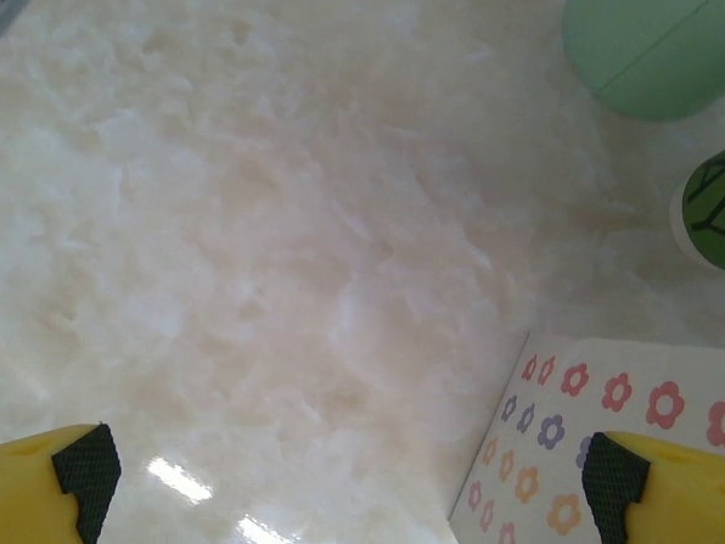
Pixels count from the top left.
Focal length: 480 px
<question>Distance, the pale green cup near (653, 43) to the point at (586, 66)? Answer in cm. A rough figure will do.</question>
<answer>5</answer>
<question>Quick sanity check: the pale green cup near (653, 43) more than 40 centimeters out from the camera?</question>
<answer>No.</answer>
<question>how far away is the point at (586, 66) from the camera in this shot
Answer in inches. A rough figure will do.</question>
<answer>11</answer>
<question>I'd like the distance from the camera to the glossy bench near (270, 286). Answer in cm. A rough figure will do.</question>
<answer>25</answer>
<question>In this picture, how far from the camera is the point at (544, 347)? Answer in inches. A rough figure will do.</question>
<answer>9</answer>
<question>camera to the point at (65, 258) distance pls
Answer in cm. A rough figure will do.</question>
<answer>25</answer>
